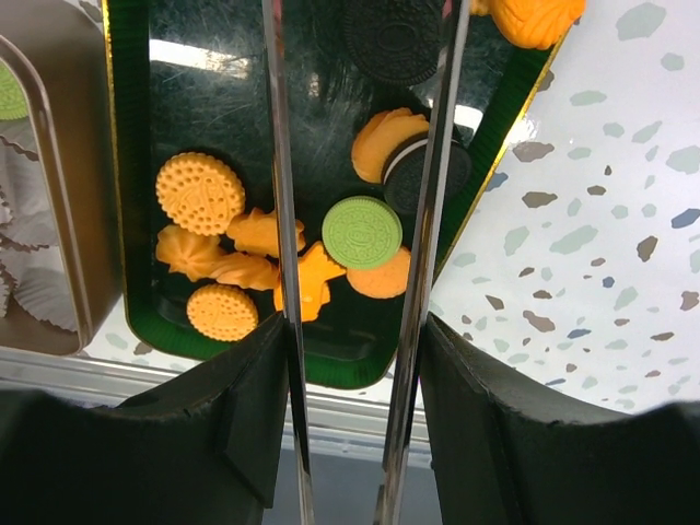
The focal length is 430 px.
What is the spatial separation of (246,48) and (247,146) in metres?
0.05

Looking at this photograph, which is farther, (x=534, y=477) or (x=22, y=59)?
(x=22, y=59)

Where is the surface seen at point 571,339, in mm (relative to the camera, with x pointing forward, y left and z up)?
(315, -157, -52)

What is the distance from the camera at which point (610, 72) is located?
0.20 meters

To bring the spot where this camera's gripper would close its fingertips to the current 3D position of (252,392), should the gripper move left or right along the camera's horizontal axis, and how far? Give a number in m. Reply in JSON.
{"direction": "left", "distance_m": 0.021}

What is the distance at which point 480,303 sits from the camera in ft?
0.97

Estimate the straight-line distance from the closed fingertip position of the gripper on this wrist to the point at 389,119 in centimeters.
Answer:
9.7

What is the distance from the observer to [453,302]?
29.6cm

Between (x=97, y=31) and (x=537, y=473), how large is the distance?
0.24m

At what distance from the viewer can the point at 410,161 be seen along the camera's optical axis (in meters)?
0.20

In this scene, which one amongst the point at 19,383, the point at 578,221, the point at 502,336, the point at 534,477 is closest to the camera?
the point at 534,477

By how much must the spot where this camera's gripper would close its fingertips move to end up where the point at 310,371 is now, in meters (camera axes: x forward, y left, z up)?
(0.173, 0.035, -0.059)

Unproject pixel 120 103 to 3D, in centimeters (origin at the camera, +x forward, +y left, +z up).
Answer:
(19.6, 10.9, 7.6)

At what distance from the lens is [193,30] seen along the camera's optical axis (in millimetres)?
192

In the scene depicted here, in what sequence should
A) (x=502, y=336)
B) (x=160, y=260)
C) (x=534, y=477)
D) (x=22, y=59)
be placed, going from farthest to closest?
(x=502, y=336)
(x=160, y=260)
(x=22, y=59)
(x=534, y=477)

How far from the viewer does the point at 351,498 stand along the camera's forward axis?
1.565 ft

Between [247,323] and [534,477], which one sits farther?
[247,323]

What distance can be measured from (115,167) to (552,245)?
24.9 centimetres

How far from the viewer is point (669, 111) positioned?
0.692 ft

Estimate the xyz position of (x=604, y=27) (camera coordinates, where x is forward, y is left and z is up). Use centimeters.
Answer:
(19.0, -11.0, 10.8)

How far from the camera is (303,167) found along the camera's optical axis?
0.763 ft

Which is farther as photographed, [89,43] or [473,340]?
[473,340]

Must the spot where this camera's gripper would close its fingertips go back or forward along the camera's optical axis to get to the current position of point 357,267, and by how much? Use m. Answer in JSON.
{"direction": "forward", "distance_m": 0.103}

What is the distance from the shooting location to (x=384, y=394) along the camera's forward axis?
1.196 feet

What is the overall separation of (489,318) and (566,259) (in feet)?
0.22

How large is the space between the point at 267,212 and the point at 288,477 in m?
0.33

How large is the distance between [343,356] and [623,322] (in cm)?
20.4
